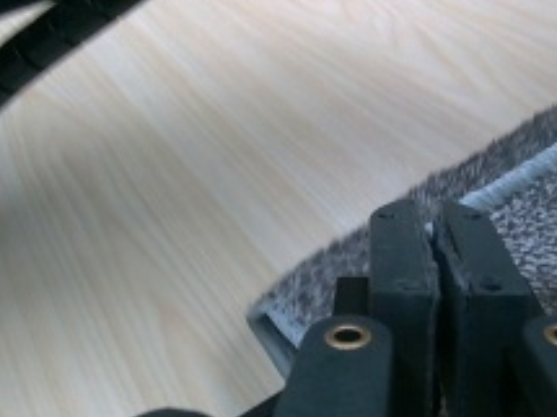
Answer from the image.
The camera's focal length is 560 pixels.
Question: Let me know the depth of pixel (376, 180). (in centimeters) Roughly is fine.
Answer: The camera is 23 centimeters from pixel (376, 180).

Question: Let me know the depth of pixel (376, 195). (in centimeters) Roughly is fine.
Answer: The camera is 22 centimeters from pixel (376, 195).

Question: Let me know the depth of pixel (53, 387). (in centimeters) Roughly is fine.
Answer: The camera is 19 centimeters from pixel (53, 387).

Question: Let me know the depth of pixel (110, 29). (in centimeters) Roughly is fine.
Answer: The camera is 34 centimeters from pixel (110, 29).

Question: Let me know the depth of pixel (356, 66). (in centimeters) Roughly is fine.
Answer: The camera is 29 centimeters from pixel (356, 66).

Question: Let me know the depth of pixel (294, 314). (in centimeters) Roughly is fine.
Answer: The camera is 18 centimeters from pixel (294, 314).

